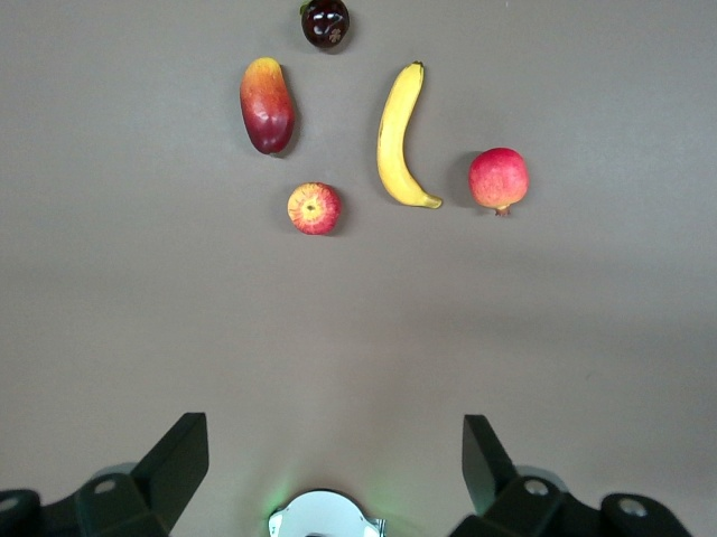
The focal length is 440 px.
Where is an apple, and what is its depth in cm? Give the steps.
Pixel: (313, 207)
Edges: (287, 208), (341, 208)
Size in the image = 341 - 287 = 54 px
Real size ~ 7.1 cm
Distance from the camera = focal length * real size / size in the image = 440 * 7.1 / 54 = 57.9 cm
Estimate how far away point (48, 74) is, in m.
0.61
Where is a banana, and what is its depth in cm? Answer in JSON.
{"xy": [401, 139], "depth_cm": 57.6}
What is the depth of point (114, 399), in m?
0.72
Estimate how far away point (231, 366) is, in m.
0.70
